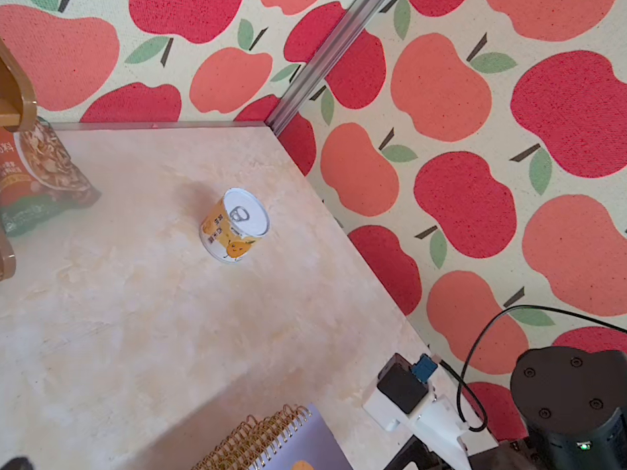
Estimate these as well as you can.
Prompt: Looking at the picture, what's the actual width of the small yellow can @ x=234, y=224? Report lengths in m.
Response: About 0.093 metres across.

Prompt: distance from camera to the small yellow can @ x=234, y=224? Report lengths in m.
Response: Looks like 0.559 metres.

